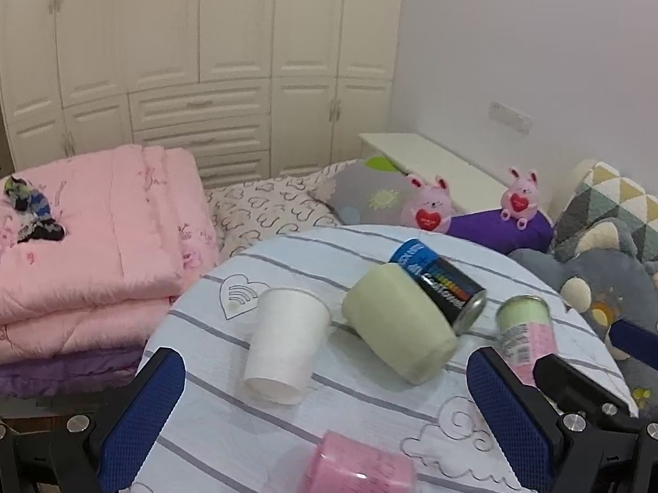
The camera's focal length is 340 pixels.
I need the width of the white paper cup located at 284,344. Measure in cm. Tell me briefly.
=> roughly 5.8 cm
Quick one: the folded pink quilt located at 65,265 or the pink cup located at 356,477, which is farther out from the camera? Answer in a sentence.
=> The folded pink quilt is the farther one.
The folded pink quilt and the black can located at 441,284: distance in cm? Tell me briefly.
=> Just about 76.4 cm.
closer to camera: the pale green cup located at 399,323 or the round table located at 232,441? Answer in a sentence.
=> It's the round table.
